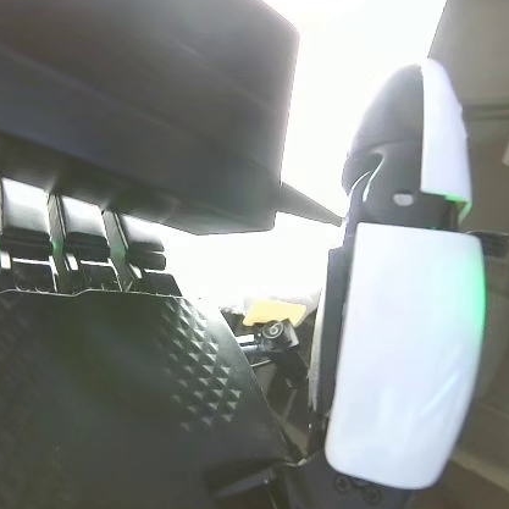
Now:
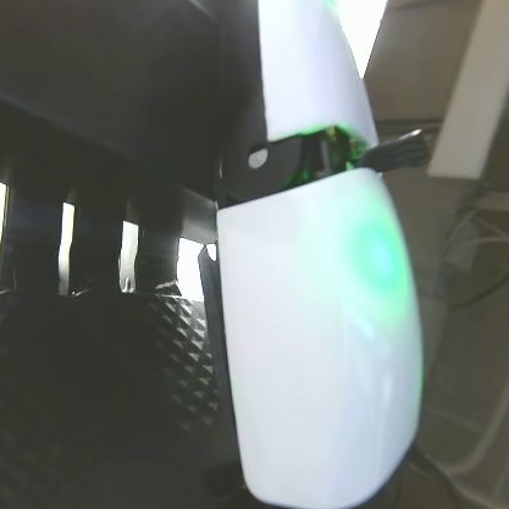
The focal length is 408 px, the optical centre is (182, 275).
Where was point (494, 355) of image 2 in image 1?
out of view
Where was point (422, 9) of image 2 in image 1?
out of view
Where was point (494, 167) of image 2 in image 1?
out of view
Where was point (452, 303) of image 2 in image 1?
out of view
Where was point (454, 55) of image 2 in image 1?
out of view
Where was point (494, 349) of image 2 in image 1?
out of view
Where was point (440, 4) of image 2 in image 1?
out of view
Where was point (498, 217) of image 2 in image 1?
out of view
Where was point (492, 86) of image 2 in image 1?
out of view
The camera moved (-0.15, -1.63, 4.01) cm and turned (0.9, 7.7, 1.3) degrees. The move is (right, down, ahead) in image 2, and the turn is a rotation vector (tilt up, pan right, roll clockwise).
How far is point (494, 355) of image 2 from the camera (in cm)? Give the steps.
Same point in image 1: out of view, so can't triangulate
Estimated depth ~ 180.5 cm
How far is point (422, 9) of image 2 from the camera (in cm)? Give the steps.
Same point in image 1: out of view, so can't triangulate
Estimated depth ~ 170.4 cm
